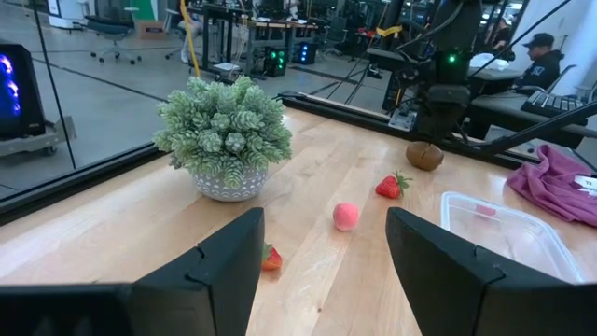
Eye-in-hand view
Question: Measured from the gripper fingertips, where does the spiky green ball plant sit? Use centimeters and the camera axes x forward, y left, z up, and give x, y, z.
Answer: (20.2, 8.8, 5.5)

